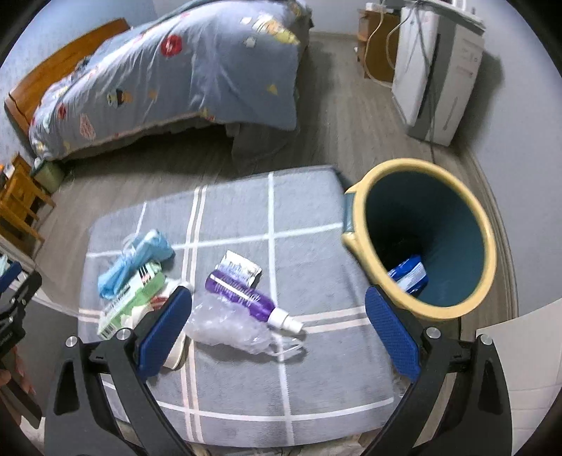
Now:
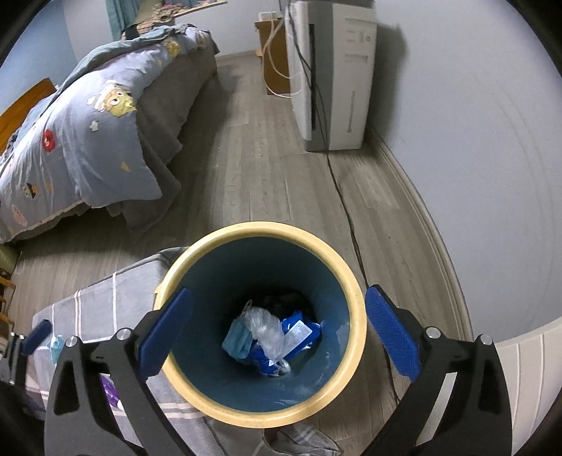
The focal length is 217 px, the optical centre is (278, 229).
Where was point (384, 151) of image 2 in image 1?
[470, 155]
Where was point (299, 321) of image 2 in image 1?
[420, 263]
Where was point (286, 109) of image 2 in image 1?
[384, 95]
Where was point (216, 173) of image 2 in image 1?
[328, 130]
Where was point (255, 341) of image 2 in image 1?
hidden
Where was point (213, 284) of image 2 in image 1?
[373, 207]
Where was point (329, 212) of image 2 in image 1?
hidden
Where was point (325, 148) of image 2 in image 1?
[422, 137]
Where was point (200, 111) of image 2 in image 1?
[300, 75]
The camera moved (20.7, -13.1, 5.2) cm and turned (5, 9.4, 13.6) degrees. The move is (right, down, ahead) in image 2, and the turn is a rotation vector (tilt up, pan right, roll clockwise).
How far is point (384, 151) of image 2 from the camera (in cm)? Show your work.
In image 1: (470, 155)
Lens distortion: too large to triangulate
Estimated depth ≈ 67.5 cm
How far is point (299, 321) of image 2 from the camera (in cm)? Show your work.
In image 1: (420, 263)
Lens distortion: too large to triangulate
Estimated depth ≈ 37.6 cm
